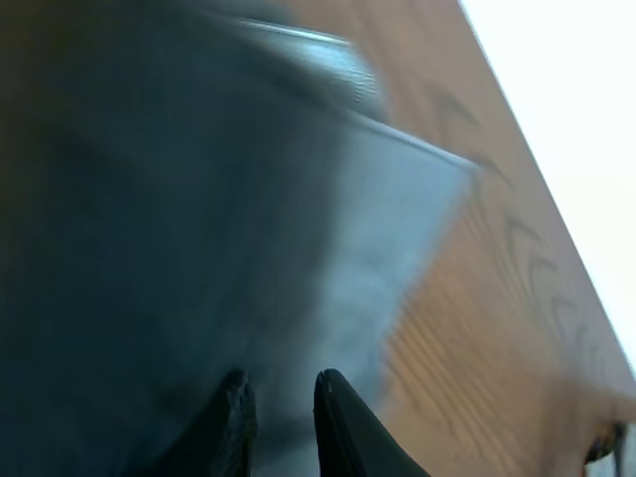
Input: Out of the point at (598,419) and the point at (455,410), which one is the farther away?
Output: The farther one is the point at (598,419).
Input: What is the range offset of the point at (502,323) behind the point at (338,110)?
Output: Something like 219 mm.
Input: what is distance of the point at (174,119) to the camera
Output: The point at (174,119) sits about 251 mm away.
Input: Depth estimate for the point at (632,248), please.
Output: About 626 mm from the camera.
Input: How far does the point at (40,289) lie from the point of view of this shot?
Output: Somewhere near 211 mm.
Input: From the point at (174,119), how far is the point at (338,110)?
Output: About 135 mm apart.
